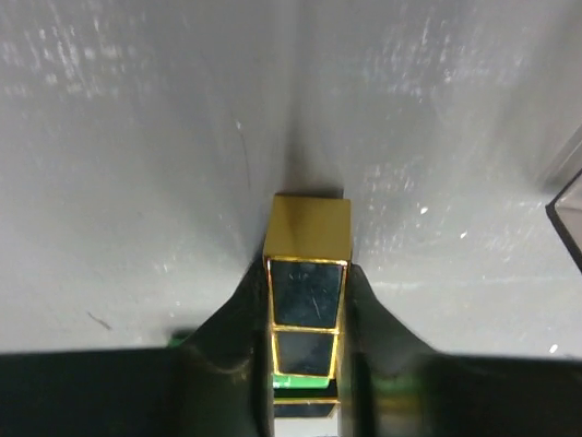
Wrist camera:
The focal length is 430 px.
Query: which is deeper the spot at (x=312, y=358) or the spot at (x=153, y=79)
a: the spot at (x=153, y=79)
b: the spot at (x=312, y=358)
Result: b
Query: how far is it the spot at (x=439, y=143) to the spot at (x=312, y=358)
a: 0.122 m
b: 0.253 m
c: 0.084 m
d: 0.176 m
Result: c
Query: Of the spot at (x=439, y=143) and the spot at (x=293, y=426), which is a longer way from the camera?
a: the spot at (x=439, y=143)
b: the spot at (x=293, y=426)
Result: b
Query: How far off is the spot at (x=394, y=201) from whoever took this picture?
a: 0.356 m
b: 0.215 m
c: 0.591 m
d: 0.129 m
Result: d
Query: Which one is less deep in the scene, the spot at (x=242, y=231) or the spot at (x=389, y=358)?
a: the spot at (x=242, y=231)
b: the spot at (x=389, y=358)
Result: b
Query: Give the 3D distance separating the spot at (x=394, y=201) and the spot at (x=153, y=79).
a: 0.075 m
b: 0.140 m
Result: a
